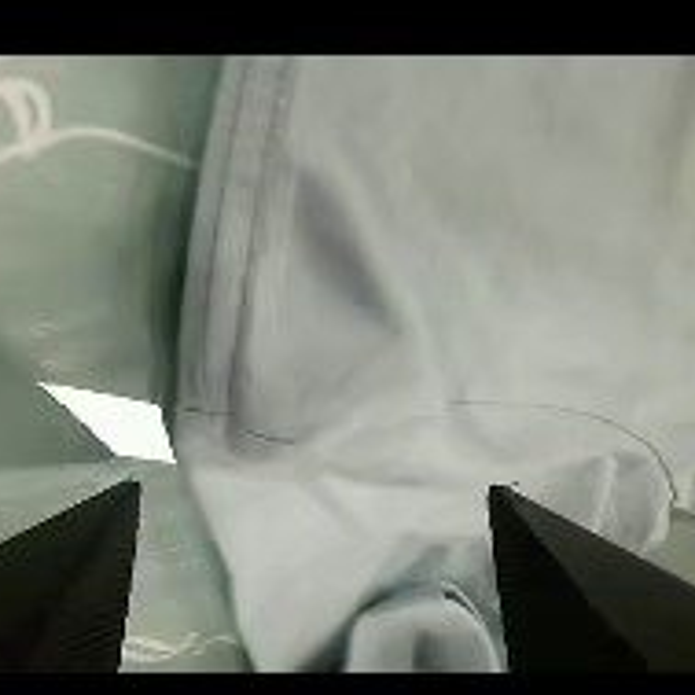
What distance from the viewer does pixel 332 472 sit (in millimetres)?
225

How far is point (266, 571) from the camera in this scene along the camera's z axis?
23.4cm

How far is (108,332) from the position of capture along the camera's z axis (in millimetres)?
164

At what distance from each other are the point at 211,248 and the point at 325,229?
2.6 cm

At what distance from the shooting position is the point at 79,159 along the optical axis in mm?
143

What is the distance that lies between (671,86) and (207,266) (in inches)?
4.92

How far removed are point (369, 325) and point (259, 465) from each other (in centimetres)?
4.2

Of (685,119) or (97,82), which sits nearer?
(97,82)

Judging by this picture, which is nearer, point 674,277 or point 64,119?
point 64,119

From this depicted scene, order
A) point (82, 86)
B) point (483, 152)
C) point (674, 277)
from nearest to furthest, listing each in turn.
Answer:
1. point (82, 86)
2. point (483, 152)
3. point (674, 277)

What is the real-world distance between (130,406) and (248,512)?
0.053 meters

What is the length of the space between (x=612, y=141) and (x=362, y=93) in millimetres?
78

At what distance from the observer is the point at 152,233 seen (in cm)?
15.8

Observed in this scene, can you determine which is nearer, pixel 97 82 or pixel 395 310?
pixel 97 82

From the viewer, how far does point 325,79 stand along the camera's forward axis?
16.2 centimetres

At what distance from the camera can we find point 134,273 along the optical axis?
160 millimetres

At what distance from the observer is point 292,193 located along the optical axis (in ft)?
0.562

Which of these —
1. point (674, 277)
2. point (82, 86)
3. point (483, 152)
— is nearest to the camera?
point (82, 86)

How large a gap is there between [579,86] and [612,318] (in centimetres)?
8.2

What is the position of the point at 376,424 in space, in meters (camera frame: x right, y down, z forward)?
(0.007, 0.019, 0.222)

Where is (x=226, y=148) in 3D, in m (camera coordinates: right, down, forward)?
(-0.022, -0.035, 0.157)

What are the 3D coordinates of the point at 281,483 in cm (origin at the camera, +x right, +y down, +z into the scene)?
(-1.6, 3.4, 21.7)

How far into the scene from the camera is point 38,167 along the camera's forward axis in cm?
14.0
